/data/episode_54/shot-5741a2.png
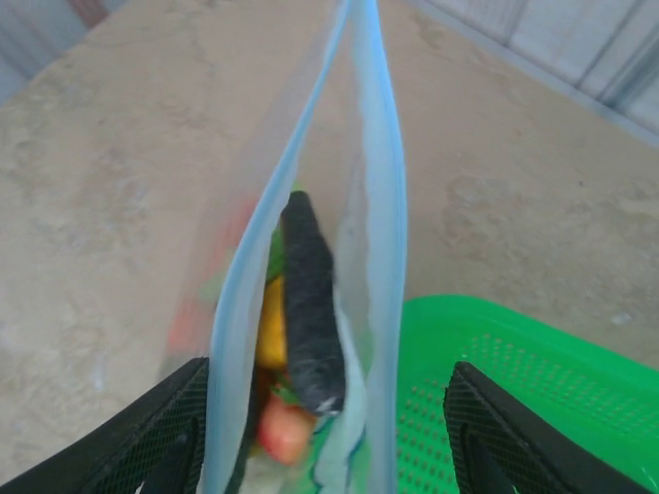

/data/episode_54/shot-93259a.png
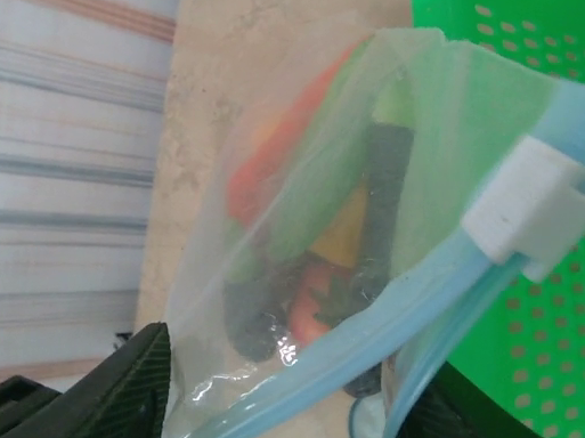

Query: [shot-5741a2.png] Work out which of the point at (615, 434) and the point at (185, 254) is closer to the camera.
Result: the point at (615, 434)
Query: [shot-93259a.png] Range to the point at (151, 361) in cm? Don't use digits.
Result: eight centimetres
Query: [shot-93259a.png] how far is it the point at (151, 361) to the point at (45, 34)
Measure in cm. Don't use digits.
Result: sixty-two centimetres
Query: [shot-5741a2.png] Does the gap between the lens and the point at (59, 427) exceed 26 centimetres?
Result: yes
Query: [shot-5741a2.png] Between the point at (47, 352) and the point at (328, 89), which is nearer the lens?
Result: the point at (47, 352)
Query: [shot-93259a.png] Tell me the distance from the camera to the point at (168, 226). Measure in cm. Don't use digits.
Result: fifty-seven centimetres
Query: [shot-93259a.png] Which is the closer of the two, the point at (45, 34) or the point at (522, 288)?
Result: the point at (522, 288)
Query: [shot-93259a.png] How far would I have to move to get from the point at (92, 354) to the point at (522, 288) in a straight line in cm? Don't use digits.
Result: sixty-nine centimetres
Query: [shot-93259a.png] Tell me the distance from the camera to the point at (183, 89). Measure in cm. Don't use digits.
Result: fifty-six centimetres
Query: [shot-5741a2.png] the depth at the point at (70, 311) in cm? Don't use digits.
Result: thirty-seven centimetres
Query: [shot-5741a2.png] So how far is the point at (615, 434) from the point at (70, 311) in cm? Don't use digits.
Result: forty-six centimetres
